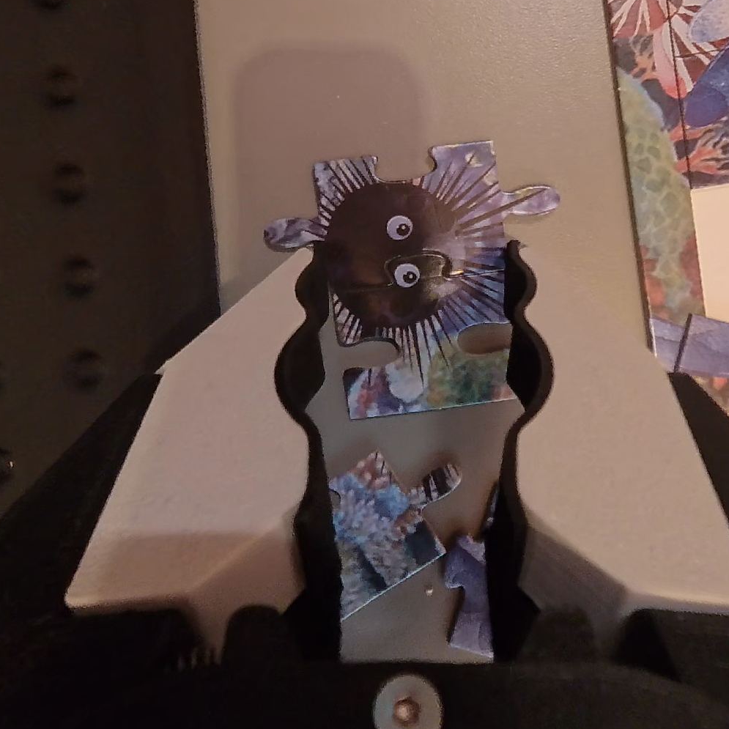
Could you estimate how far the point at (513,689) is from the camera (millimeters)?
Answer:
around 53 mm
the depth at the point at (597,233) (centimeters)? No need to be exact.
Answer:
around 15 cm
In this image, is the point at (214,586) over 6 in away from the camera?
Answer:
no
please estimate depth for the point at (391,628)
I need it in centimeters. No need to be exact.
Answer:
around 17 cm
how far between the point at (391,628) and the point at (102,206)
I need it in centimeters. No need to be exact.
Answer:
around 13 cm
